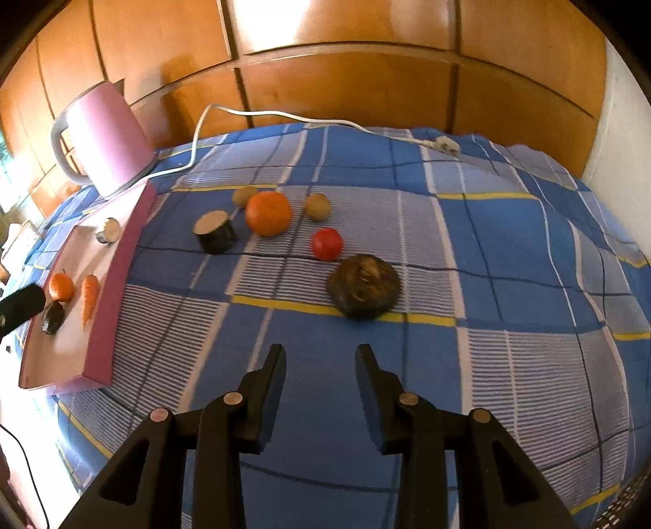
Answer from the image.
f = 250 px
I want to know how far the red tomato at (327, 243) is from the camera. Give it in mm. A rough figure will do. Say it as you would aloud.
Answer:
One hundred eighty-three millimetres
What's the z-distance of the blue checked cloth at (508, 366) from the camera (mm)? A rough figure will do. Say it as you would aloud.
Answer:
One hundred twenty-five millimetres
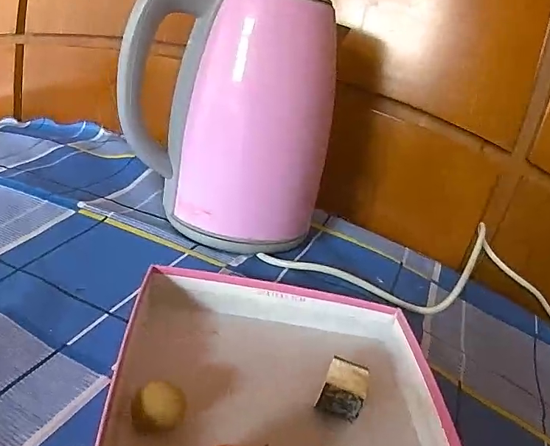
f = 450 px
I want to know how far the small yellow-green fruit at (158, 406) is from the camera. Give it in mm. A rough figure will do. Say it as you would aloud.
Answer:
One hundred ninety-eight millimetres
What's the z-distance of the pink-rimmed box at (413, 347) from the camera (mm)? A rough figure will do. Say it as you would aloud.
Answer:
Two hundred ninety-two millimetres
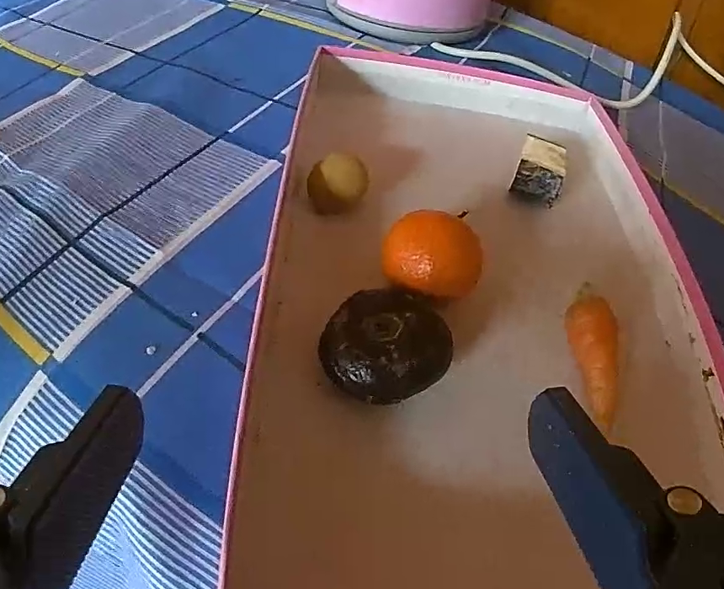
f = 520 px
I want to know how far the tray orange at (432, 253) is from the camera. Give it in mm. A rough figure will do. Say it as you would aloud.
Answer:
One hundred eighty-four millimetres
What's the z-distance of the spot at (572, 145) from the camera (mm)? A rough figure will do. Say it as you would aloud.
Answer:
Three hundred one millimetres
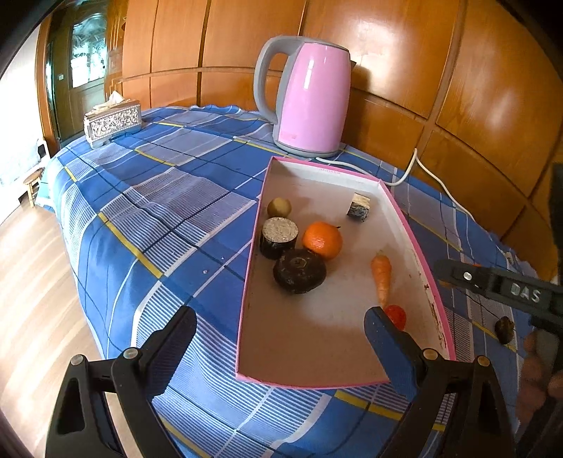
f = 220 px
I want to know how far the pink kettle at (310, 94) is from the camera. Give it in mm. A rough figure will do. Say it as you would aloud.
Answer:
Three hundred twelve millimetres
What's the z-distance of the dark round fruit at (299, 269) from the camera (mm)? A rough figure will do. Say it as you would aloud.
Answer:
One hundred seventy-six millimetres
